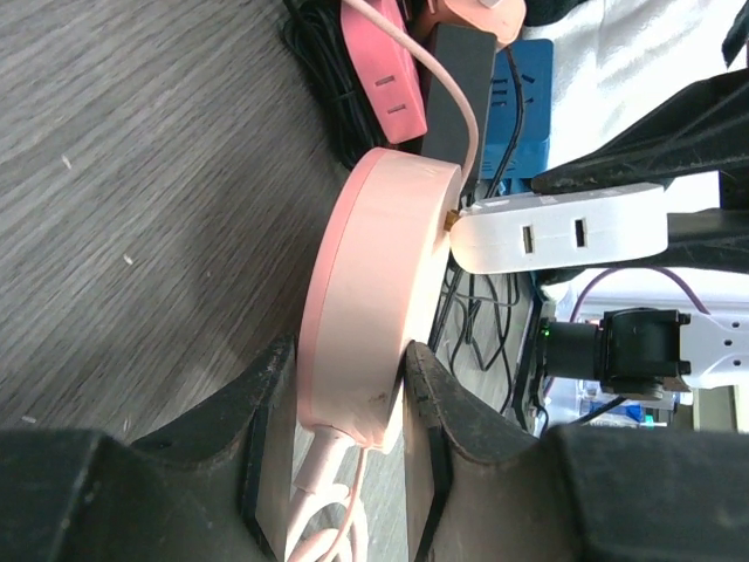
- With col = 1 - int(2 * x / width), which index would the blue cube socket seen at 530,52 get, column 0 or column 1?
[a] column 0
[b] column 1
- [a]
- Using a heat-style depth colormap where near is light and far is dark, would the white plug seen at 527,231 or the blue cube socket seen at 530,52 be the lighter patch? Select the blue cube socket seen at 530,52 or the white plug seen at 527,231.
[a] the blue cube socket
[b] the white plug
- [b]
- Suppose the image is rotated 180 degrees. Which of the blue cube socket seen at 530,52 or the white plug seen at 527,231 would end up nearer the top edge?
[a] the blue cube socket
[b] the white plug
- [b]
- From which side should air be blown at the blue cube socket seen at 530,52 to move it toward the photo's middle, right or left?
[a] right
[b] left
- [a]
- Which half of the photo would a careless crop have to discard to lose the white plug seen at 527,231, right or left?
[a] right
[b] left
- [a]
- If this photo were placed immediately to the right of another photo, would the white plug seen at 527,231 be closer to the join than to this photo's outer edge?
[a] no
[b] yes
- [a]
